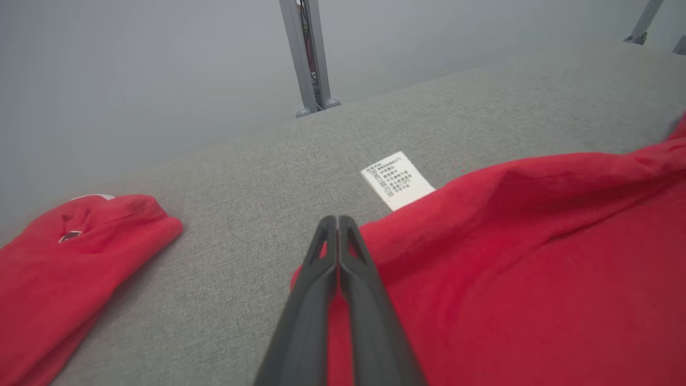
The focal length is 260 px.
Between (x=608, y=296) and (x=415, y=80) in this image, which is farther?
(x=415, y=80)

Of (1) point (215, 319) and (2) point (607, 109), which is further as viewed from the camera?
(2) point (607, 109)

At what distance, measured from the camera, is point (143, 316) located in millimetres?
169

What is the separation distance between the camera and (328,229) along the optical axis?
0.095 metres

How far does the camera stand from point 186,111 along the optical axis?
0.539m

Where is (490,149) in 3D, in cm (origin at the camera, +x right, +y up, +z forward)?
(13.1, 4.8, 23.4)

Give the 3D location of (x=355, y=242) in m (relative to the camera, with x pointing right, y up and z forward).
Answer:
(0.004, -0.013, 0.089)

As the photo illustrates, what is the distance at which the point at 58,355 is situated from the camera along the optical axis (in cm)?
15.0

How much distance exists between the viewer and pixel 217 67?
0.504m

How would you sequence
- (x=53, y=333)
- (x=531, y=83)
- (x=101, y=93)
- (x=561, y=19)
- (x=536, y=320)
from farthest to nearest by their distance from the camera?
(x=561, y=19)
(x=101, y=93)
(x=531, y=83)
(x=53, y=333)
(x=536, y=320)

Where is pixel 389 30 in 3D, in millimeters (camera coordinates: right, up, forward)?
(101, 378, 567)

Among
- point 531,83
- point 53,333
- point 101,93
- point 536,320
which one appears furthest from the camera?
point 101,93

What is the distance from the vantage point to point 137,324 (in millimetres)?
166

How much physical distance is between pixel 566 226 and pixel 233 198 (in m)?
0.245

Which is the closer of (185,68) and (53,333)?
(53,333)

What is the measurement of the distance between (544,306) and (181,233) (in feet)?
0.827

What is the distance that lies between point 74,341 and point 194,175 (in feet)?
0.557

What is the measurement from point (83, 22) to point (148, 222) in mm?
447

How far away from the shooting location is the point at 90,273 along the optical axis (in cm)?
16.5

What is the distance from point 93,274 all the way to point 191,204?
3.59 inches

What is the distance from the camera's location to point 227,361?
0.145m

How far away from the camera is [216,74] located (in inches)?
20.16

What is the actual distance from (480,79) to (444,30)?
0.349 m
